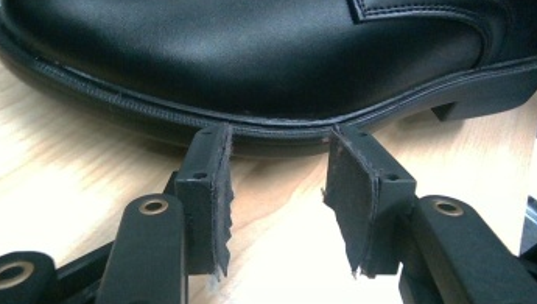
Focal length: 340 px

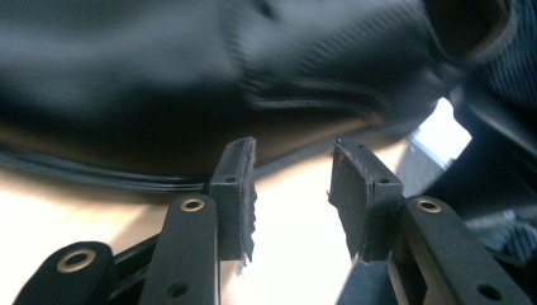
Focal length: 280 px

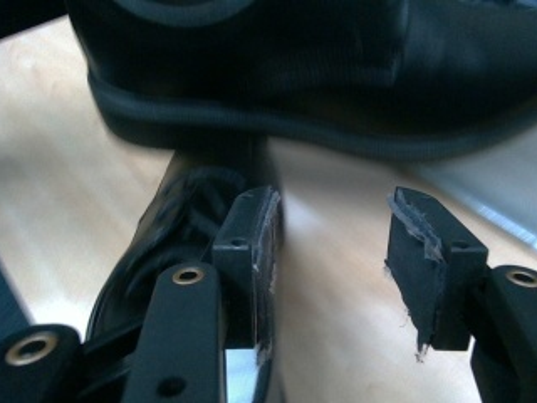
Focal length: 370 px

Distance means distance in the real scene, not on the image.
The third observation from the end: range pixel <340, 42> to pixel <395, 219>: 0.080 m.
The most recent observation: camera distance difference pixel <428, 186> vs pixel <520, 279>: 0.223 m.
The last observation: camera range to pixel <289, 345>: 0.228 m.
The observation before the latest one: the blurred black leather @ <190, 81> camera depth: 0.138 m.
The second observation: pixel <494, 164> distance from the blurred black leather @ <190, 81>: 0.308 m.
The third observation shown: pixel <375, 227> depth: 0.272 m.
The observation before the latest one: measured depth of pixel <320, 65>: 0.158 m.
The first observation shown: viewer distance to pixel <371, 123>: 0.146 m.
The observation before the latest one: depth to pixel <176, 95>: 0.138 m.
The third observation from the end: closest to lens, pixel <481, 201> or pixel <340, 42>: Pixel <340, 42>.
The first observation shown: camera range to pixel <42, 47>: 0.117 m.
